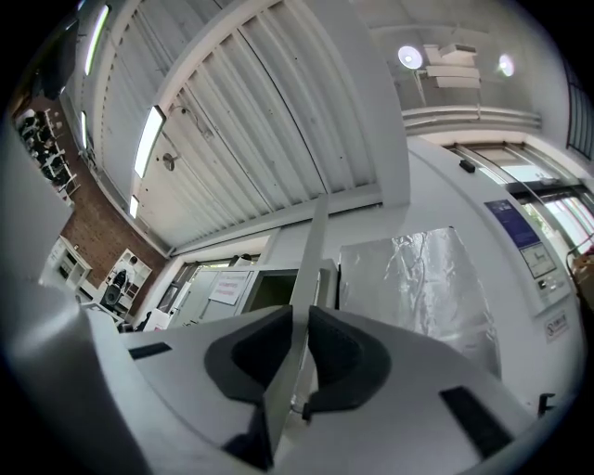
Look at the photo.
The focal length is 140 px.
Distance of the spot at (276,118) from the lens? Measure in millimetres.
The camera is 959 mm from the spot at (276,118).
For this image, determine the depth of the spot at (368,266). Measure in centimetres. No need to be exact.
I'd say 42 cm.
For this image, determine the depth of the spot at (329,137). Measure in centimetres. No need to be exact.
Looks like 100 cm.
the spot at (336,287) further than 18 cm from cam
yes
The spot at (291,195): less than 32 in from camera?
no
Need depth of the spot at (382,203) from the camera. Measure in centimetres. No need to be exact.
Looks like 108 cm.
